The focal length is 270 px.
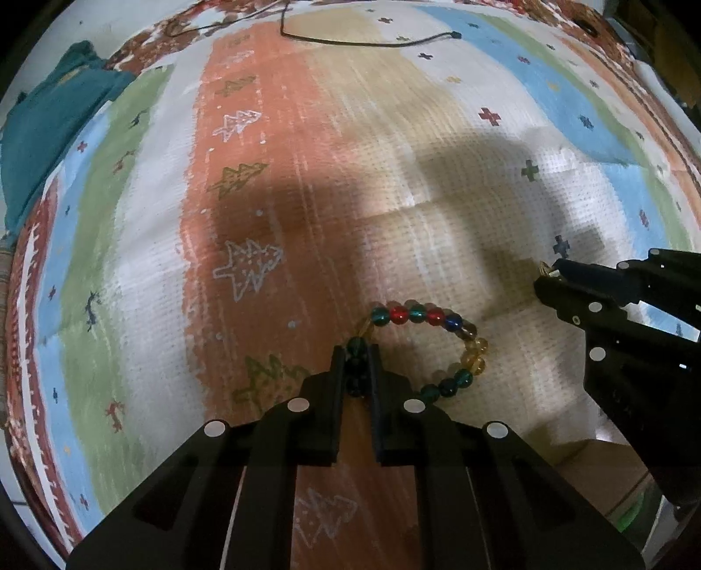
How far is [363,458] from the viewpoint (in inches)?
4.30

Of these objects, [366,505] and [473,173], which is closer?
[366,505]

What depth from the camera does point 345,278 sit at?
5.35 inches

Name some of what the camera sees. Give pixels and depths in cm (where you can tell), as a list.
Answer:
- beaded bracelet [433,337]
- black cable [363,44]
- teal cloth [47,131]
- striped mat [272,184]: 15.0 cm

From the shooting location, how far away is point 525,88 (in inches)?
6.81

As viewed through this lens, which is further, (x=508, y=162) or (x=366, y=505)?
(x=508, y=162)

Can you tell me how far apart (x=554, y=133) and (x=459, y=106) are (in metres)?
0.091

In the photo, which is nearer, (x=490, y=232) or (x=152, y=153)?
(x=490, y=232)

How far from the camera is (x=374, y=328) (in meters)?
0.129

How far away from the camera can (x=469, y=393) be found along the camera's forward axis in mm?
117

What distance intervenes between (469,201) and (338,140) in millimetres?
92

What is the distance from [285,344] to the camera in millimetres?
127

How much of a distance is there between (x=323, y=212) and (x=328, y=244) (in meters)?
0.020

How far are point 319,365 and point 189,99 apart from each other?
0.289 meters

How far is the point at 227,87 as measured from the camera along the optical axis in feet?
0.611

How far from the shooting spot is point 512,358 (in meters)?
0.121

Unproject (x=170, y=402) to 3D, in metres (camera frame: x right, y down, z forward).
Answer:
(-0.105, 0.065, 0.117)

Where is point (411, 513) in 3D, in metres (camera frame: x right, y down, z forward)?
(0.029, 0.115, 0.101)
